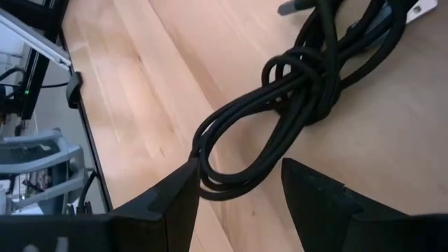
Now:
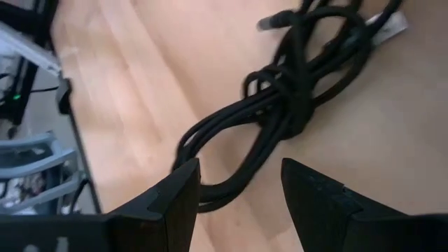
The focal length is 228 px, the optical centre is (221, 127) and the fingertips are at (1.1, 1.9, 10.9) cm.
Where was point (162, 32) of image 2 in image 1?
[175, 22]
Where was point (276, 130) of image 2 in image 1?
[299, 116]
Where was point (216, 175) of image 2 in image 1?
[232, 165]
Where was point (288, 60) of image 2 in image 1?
[313, 41]
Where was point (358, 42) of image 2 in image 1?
[391, 18]
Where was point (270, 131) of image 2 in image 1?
[292, 117]
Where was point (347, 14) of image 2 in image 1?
out of view
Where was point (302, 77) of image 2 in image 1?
[331, 56]
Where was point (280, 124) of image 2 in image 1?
[303, 110]
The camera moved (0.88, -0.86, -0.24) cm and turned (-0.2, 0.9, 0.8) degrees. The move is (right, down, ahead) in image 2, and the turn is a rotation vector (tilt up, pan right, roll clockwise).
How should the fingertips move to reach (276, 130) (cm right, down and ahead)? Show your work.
Same point in image 1: (299, 116)
Lens distortion: small
With the camera's turn undone = (299, 116) rotated by (0.2, -0.9, -0.8) degrees = (295, 114)
Shift in x = 295 - 276 = 19 px
Pixels from centre = 295 - 221 = 74 px
Depth = (focal length * move right - pixels from centre * move ahead) / shift = (228 * 0.88 - 74 * (-0.24)) / 19 = (200.64 - (-17.76)) / 19 = 218.4 / 19 = 11.5 cm
Right of the camera = (x - centre x) * depth / focal length = (276 - 221) * 11.5 / 228 = 2.8 cm
Down from the camera = (y - centre y) * depth / focal length = (130 - 127) * 11.5 / 228 = 0.2 cm
From the fingertips = (right, down, depth) - fingertips = (2.8, 0.2, 11.5) - (1.1, 1.9, 10.9) = (1.7, -1.7, 0.6) cm
Between the fingers? maybe
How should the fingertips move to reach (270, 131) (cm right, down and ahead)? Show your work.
Same point in image 1: (292, 117)
Lens distortion: small
With the camera's turn undone = (292, 117) rotated by (0.2, -0.9, -0.8) degrees = (288, 115)
Shift in x = 288 - 270 = 18 px
Pixels from centre = 288 - 221 = 67 px
Depth = (focal length * move right - pixels from centre * move ahead) / shift = (228 * 0.88 - 67 * (-0.24)) / 18 = (200.64 - (-16.08)) / 18 = 216.72 / 18 = 12.0 cm
Right of the camera = (x - centre x) * depth / focal length = (270 - 221) * 12.0 / 228 = 2.6 cm
Down from the camera = (y - centre y) * depth / focal length = (131 - 127) * 12.0 / 228 = 0.2 cm
From the fingertips = (right, down, depth) - fingertips = (2.6, 0.2, 12.0) - (1.1, 1.9, 10.9) = (1.5, -1.7, 1.1) cm
Between the fingers? no
